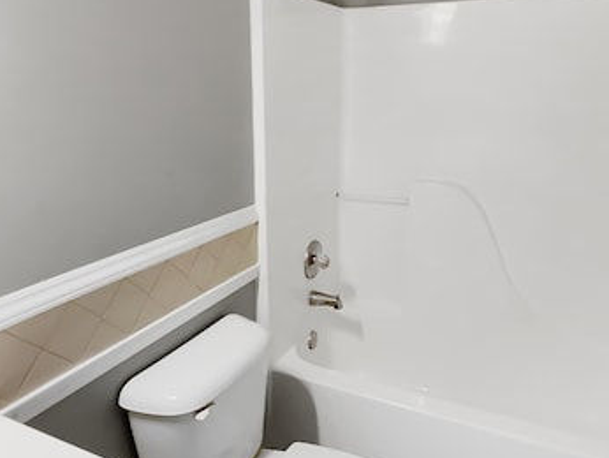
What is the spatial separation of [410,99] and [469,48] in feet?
0.80

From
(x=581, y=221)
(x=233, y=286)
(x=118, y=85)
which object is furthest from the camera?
(x=581, y=221)

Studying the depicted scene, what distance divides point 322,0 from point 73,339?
159 cm

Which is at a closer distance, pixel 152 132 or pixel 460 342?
pixel 152 132

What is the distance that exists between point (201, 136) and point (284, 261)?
573 millimetres

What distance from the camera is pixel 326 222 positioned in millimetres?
2344

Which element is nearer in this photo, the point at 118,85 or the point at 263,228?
the point at 118,85

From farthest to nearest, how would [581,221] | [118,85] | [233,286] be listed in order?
[581,221] > [233,286] > [118,85]

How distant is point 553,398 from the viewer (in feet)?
7.03

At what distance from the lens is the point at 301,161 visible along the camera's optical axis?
2090mm

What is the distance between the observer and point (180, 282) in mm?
1516

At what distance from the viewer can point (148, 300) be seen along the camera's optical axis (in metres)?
1.40

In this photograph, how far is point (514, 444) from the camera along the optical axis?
1666mm

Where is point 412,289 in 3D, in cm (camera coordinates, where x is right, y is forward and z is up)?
(39, 230, -23)

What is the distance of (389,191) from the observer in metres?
2.38

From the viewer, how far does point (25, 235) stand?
110cm

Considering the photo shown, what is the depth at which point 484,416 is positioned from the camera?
1756 mm

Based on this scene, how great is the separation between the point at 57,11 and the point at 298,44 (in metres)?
0.97

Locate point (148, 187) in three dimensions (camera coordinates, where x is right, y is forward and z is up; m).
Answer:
(-0.36, 1.41, 0.09)

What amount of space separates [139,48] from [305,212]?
3.03 ft

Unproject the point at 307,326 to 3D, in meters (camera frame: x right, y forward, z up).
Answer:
(0.01, 2.20, -0.35)

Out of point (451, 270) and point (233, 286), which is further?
point (451, 270)

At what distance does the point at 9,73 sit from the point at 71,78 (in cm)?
15
